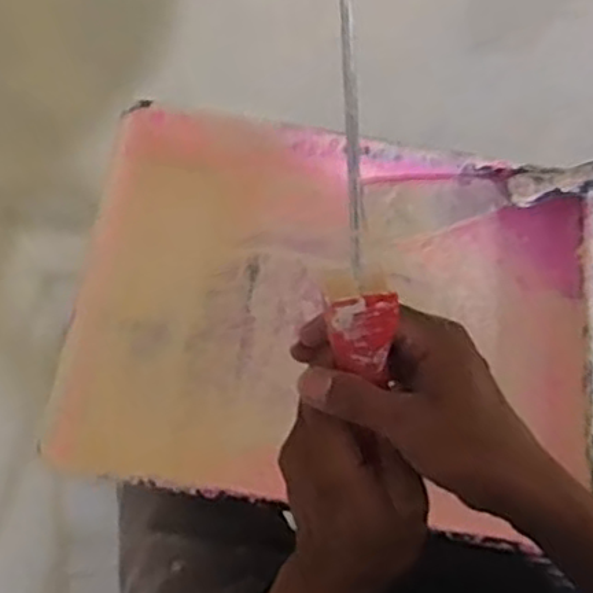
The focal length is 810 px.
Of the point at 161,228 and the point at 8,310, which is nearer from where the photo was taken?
the point at 161,228

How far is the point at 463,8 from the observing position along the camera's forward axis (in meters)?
1.08

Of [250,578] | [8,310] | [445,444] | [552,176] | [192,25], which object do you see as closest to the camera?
[445,444]

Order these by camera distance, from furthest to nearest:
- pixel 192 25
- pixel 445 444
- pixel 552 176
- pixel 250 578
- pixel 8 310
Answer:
pixel 8 310, pixel 192 25, pixel 552 176, pixel 250 578, pixel 445 444

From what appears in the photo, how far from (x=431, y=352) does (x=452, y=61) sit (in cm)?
86.0

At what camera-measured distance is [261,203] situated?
2.071ft

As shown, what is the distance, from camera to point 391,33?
1.16 metres

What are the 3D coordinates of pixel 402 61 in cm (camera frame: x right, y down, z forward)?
(15.4, -34.4, 119.0)

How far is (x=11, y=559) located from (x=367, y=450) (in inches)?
67.06

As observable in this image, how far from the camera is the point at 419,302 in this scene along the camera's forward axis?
0.62 meters

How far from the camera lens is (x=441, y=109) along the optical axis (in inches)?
48.65

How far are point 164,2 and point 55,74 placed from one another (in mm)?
213

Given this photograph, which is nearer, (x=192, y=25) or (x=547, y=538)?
(x=547, y=538)

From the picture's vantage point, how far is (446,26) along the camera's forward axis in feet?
3.65

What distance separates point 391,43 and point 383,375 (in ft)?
2.87

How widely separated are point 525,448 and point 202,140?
343 millimetres

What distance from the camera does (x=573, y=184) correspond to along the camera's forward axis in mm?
607

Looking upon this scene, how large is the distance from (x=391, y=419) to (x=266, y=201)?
0.929 feet

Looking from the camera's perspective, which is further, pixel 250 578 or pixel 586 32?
pixel 586 32

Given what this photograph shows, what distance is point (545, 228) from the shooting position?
2.019 feet

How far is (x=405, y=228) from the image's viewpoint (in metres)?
0.62

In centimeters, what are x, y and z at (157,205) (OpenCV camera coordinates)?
(-10.8, -7.1, 62.3)

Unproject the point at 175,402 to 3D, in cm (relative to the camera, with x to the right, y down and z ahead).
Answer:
(-9.0, 7.9, 59.9)
